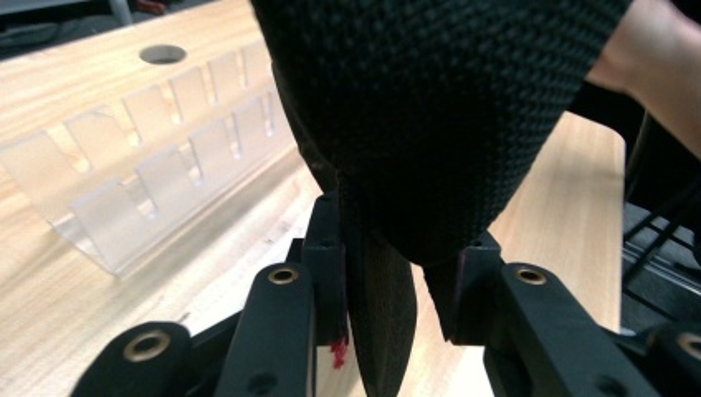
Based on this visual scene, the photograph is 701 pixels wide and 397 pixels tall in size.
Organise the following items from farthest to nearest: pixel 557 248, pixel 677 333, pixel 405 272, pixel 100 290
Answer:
pixel 557 248
pixel 100 290
pixel 405 272
pixel 677 333

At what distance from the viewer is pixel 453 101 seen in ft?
0.20

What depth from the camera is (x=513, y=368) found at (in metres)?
0.07

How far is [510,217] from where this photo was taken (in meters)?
0.38

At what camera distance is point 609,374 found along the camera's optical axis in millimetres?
50

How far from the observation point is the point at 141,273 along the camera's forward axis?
0.27 metres

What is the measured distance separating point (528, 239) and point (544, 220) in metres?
0.04

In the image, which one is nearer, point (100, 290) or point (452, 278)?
point (452, 278)

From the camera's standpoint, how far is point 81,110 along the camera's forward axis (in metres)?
0.38

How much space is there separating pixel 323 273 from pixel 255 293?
15 mm

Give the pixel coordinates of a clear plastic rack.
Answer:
[157, 156]

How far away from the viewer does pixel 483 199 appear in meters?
0.07

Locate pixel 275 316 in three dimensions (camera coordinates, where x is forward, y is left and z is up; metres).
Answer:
(0.061, 0.013, -0.020)

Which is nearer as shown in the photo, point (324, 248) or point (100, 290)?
point (324, 248)

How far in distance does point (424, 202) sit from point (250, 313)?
38 millimetres

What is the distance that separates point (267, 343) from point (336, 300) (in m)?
0.02

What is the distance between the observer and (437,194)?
0.07m

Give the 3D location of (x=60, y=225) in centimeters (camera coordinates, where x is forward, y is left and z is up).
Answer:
(25.4, 20.7, -1.9)
